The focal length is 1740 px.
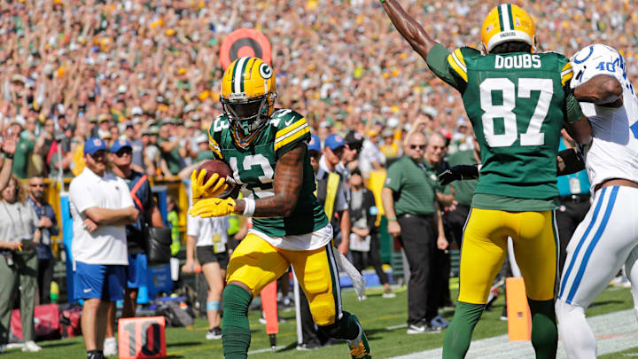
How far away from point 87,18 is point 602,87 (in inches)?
1292

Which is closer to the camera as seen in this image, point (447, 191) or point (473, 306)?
point (473, 306)

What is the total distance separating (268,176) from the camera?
10.0 metres

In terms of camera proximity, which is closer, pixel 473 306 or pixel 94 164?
pixel 473 306

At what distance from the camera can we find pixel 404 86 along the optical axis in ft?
159

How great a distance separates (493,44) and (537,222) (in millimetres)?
929

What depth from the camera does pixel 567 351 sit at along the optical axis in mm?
8898

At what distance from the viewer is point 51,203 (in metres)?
23.0

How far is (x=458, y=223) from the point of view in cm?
2059

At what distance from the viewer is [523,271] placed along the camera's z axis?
909cm

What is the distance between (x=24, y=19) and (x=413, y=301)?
23.0m

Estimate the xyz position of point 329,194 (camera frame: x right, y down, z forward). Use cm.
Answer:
(10, 14, 1631)

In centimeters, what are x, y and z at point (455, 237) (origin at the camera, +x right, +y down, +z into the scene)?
(163, 69, 2089)

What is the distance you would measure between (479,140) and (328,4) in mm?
47209

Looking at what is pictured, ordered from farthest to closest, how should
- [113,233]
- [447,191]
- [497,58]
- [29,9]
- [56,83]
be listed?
[29,9]
[56,83]
[447,191]
[113,233]
[497,58]

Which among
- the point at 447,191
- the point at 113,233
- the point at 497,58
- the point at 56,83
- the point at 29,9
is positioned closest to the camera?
the point at 497,58

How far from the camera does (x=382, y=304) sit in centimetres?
2316

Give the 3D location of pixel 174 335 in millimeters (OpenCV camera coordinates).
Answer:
(-1610, 1733, 19391)

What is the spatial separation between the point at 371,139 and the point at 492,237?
24.6 metres

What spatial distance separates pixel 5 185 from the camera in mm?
17156

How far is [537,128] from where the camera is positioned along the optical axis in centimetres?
867

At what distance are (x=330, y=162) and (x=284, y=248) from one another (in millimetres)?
7054

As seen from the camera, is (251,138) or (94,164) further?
(94,164)
